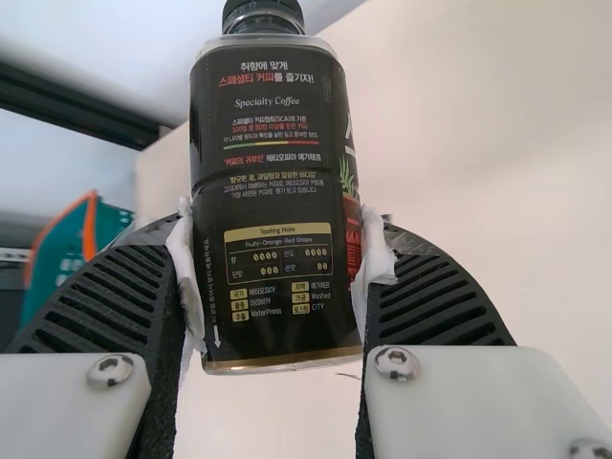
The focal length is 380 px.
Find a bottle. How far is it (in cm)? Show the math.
Location: (274, 184)
Opposite edges: (192, 188), (358, 183)
Apparent size = sqrt((358 - 192)**2 + (188 - 183)**2) = 166 px
Physical size ~ 5.0 cm
Distance from the camera = focal length * physical size / apparent size = 380 * 5.0 / 166 = 11.4 cm
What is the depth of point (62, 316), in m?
0.08
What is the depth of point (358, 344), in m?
0.10
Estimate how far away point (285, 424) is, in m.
0.33
